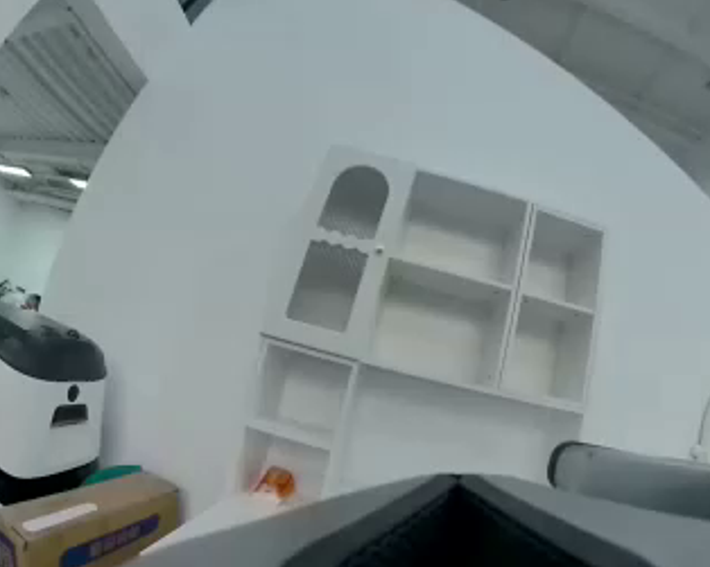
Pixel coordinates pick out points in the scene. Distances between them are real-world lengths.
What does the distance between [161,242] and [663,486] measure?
5.275ft

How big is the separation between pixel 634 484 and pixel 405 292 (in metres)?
1.12

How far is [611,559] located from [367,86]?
5.624 feet

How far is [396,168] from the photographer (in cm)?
104.9

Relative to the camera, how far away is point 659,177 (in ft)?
3.94

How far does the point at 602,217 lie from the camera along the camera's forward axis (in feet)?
3.87

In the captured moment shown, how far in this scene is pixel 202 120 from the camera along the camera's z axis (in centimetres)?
153.9

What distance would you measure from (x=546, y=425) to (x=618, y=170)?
1.21 metres

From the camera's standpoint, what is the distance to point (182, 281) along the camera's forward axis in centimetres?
132.7

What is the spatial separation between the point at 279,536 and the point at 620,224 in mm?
1609

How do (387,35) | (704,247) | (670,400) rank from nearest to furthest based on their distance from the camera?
(670,400) < (704,247) < (387,35)

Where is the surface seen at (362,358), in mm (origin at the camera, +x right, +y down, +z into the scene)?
(18, 202, 921)

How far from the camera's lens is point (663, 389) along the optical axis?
3.154 ft

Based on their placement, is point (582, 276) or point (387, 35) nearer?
point (582, 276)

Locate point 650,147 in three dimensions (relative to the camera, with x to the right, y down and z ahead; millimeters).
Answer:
(1433, -737, 1250)

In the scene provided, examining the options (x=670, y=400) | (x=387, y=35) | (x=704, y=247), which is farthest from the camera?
(x=387, y=35)

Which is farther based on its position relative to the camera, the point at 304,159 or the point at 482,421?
the point at 304,159

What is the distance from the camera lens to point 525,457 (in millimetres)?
991

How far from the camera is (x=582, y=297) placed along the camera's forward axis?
969 millimetres

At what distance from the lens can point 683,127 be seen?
3224 mm

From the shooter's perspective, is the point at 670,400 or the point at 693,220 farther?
the point at 693,220

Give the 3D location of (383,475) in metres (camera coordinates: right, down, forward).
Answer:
(0.070, 0.644, 1.052)

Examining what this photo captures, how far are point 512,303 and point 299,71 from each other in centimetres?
145.1
